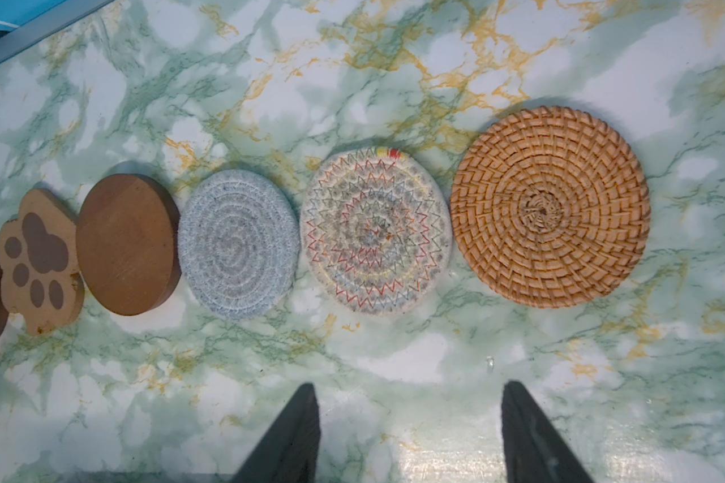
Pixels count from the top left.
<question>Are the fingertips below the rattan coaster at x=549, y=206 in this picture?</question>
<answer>Yes</answer>
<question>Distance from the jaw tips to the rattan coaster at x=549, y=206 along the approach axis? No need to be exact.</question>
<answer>12 cm</answer>
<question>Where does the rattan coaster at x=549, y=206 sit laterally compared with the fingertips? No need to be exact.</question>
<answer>Right by 8 cm</answer>
